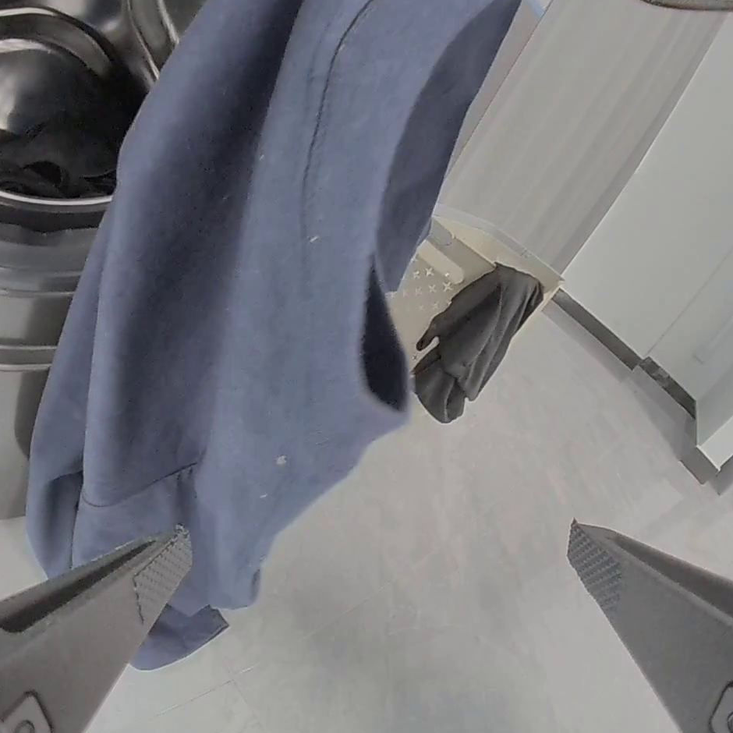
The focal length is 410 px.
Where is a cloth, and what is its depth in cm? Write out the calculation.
Pixel: (489, 311)
Opposite edges: (423, 405), (515, 269)
Span in pixels = sqrt((515 - 423)^2 + (405 - 269)^2) = 164 px
True span ≈ 25.2 cm
Distance from the camera = focal length * true span / span in pixels = 410 * 25.2 / 164 = 63.0 cm
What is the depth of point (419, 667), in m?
0.39
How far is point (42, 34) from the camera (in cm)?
28.7
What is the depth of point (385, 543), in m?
0.53
